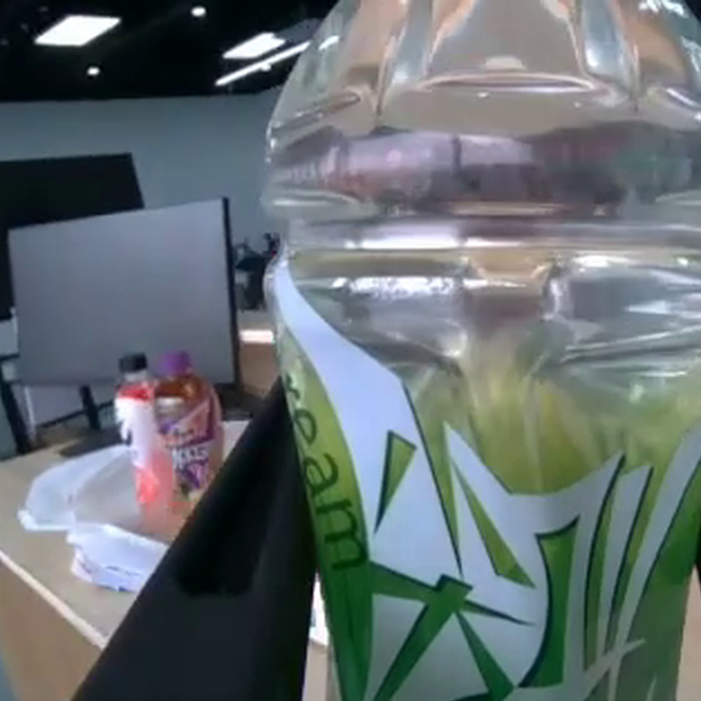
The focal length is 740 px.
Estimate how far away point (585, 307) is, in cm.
8.3
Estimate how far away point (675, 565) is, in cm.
9.8
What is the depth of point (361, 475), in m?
0.091
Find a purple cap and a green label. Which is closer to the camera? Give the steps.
Purple cap: pixel (173, 366), depth ≈ 74.0 cm
Green label: pixel (507, 482), depth ≈ 8.6 cm
Compare the depths: 8.6 < 74.0
Closer: green label
